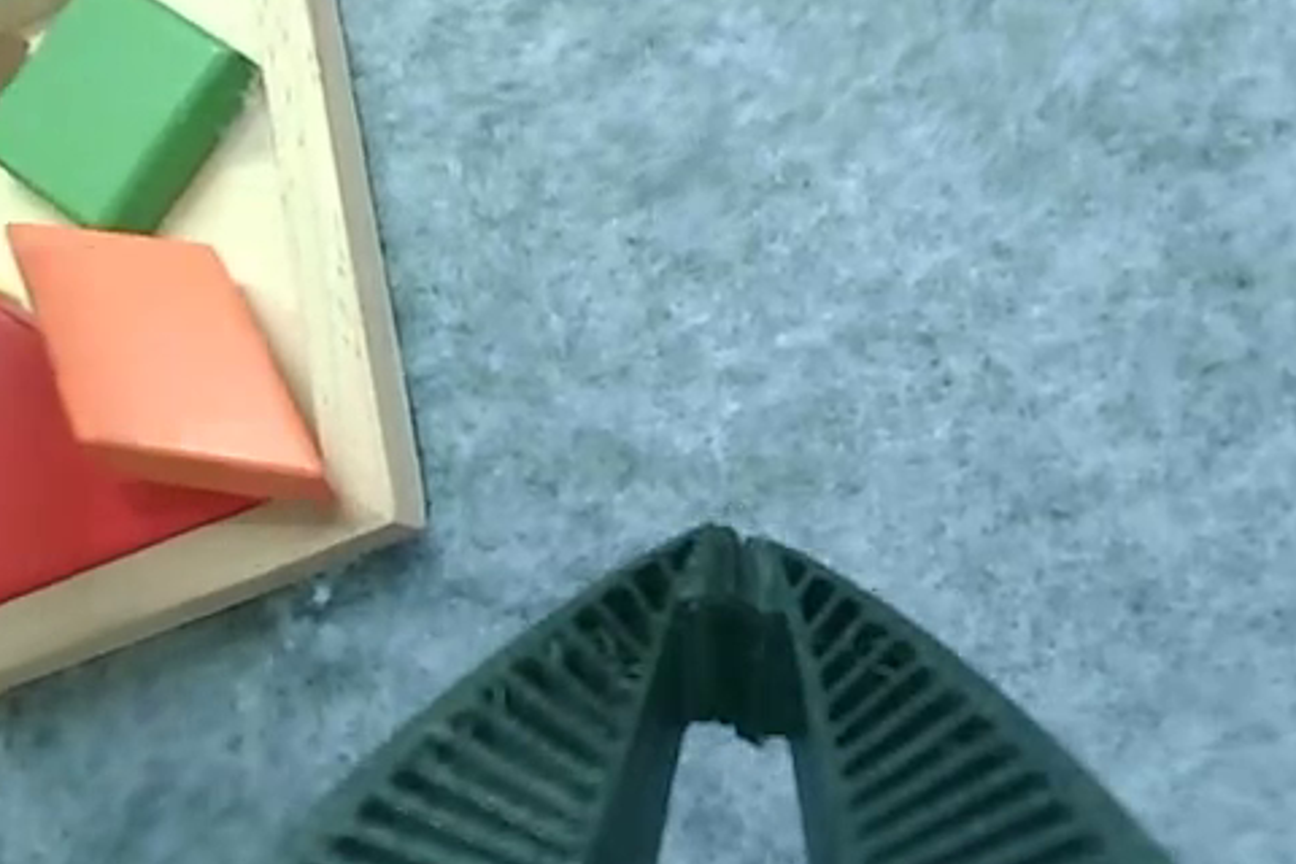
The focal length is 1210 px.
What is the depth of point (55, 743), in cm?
17.2
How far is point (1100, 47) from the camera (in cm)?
16.0
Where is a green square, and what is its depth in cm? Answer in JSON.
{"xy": [122, 101], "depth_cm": 18.7}
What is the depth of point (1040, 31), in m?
0.16
